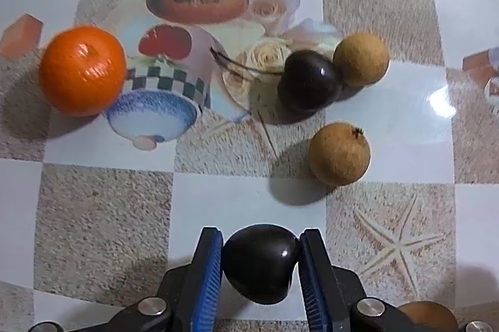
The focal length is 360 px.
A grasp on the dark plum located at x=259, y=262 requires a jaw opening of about 1.0 inches.
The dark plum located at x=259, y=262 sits 4.4 inches from the camera.
